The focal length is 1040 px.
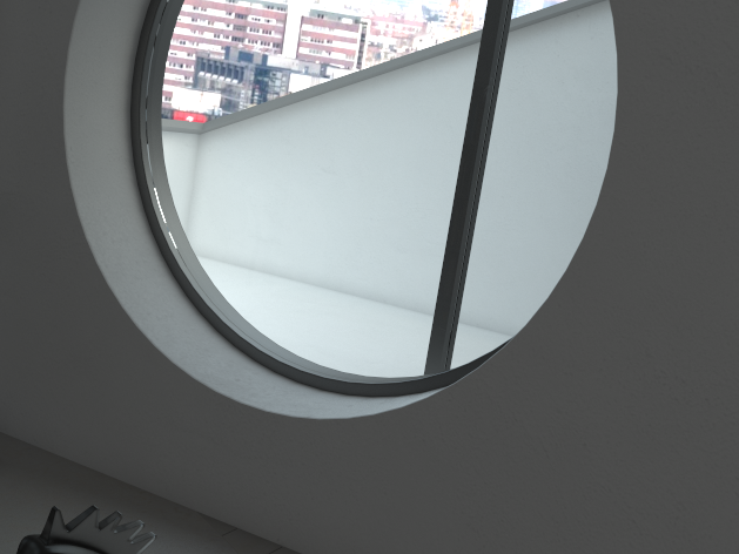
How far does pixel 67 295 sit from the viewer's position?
275cm

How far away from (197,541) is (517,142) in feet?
123

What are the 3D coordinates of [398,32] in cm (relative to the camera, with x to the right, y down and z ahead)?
(94, -786, 3316)

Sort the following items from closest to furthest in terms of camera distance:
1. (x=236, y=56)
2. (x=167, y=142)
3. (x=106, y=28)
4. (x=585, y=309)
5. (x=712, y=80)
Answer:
(x=712, y=80) < (x=585, y=309) < (x=106, y=28) < (x=167, y=142) < (x=236, y=56)

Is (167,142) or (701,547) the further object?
(167,142)

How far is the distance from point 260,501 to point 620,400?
91cm

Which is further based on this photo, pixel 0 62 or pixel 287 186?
pixel 287 186

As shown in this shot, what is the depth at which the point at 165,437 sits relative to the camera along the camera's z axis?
103 inches

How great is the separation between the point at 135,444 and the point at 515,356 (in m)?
1.06

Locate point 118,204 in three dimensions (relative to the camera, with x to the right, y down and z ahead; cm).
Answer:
(-69, -20, 286)

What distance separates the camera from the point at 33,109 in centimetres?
277

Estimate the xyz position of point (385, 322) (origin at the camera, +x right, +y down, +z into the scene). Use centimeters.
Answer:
(35, 96, 2224)

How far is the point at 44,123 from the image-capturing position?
9.04ft

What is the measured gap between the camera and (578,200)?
3881 cm

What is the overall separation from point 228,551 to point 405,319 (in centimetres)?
2003

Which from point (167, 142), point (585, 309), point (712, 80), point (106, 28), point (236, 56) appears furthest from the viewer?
point (236, 56)

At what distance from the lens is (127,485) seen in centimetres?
267

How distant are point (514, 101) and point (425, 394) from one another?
37.5m

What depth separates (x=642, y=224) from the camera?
2.02m

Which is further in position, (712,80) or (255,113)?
(255,113)

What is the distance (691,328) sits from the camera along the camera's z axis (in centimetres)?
199

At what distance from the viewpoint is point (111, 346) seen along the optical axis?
106 inches

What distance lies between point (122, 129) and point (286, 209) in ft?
65.7
